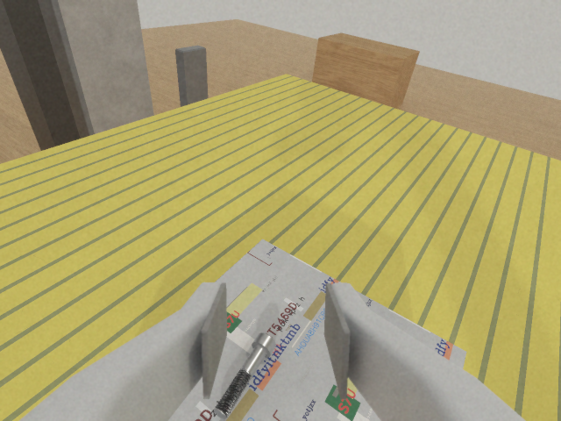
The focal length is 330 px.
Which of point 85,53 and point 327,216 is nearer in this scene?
point 327,216

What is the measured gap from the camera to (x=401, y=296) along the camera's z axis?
1.065ft

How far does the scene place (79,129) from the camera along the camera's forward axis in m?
1.179

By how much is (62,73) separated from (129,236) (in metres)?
1.003

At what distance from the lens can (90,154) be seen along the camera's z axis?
18.57 inches

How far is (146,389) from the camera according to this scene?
77 mm

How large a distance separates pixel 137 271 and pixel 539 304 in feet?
1.325

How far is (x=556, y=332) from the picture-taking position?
309 millimetres

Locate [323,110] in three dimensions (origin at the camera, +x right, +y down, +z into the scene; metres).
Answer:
(0.090, -0.212, 0.693)

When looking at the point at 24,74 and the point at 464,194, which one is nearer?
the point at 464,194

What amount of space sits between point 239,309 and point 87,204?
10.80 inches

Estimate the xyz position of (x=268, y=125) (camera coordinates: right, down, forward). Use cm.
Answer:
(-2.2, -15.6, 60.6)

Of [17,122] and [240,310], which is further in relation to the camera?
[17,122]

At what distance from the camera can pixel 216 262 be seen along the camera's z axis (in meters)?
0.336

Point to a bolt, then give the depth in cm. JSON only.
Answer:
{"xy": [245, 374], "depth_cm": 17.3}

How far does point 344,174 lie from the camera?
0.498 meters

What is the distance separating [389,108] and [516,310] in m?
0.530

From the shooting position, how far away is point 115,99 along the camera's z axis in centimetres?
113.0
